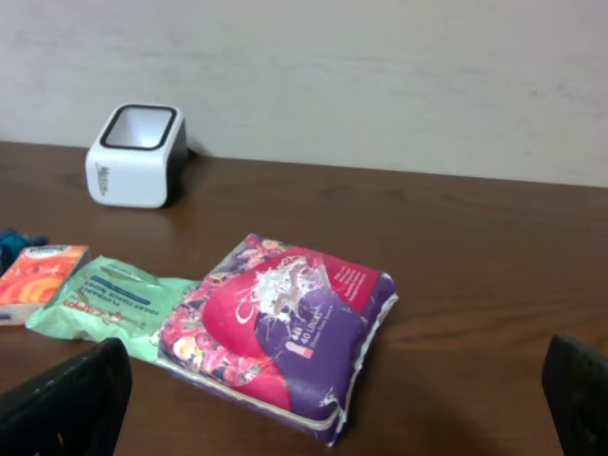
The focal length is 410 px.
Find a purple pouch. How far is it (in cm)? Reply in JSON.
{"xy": [267, 333], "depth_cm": 24.4}
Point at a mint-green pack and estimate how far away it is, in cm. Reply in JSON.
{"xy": [113, 302], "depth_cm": 29.7}
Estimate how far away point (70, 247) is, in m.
0.348
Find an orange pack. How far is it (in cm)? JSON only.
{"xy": [25, 286], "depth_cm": 30.3}
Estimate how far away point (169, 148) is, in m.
0.454
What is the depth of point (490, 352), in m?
0.318
